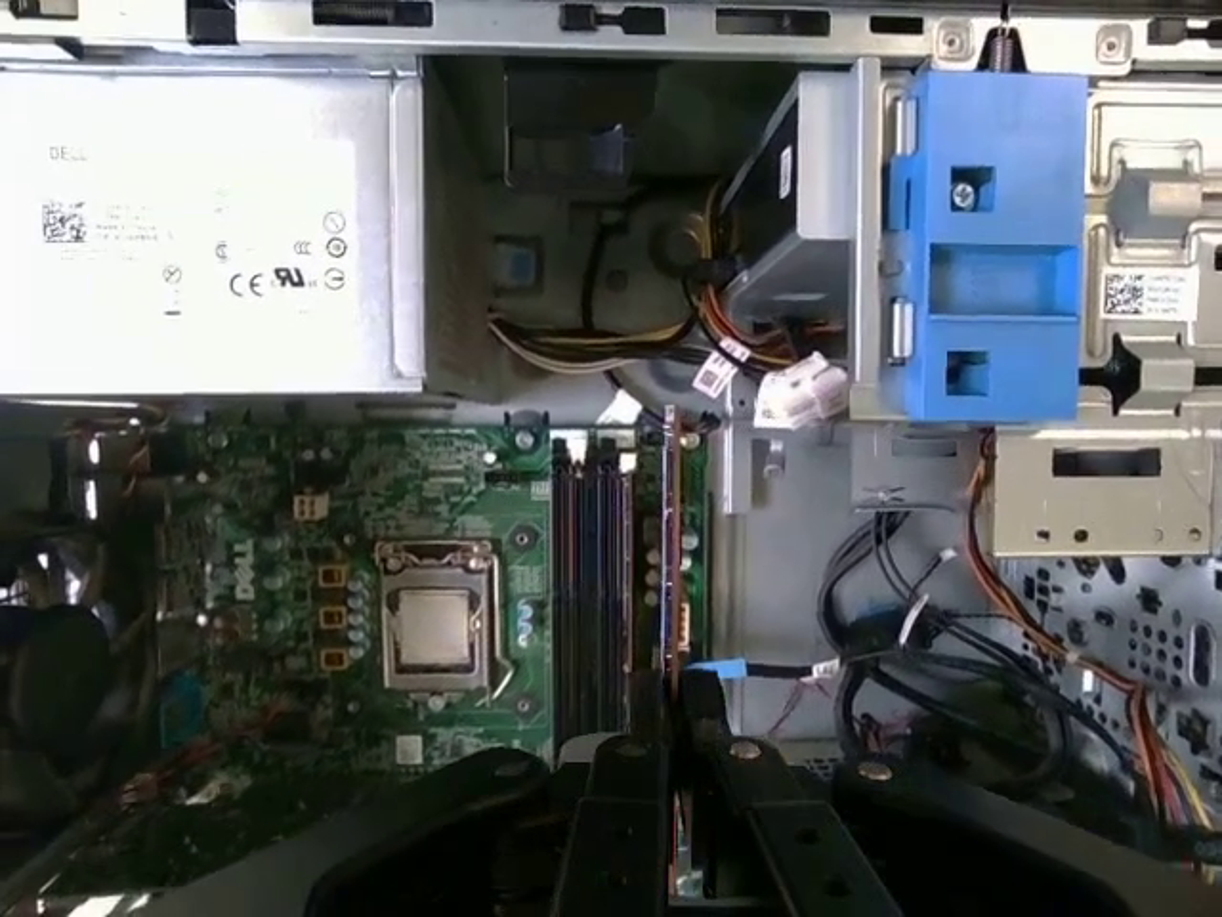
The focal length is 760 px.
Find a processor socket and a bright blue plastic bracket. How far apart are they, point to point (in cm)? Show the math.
Processor socket: pixel (440, 593), depth: about 32.7 cm
Bright blue plastic bracket: pixel (986, 205), depth: about 17.8 cm
Difference across the image: about 20.1 cm
Depth difference = 32.7 - 17.8 = 14.9 cm
Total distance = sqrt(difference across the image^2 + depth difference^2) = sqrt(20.1^2 + 14.9^2) = 25.0 cm
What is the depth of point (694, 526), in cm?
33.5
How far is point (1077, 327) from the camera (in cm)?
17.9
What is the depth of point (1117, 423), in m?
0.189
